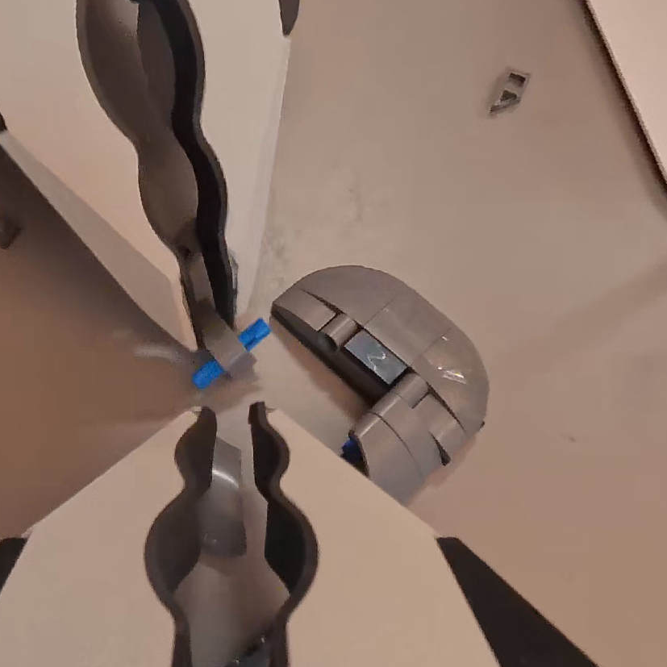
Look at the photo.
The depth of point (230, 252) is 157 mm.
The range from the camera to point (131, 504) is 93 mm.
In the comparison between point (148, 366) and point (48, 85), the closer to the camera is point (48, 85).
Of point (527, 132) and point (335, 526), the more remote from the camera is point (527, 132).
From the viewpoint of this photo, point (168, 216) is 199 mm away.
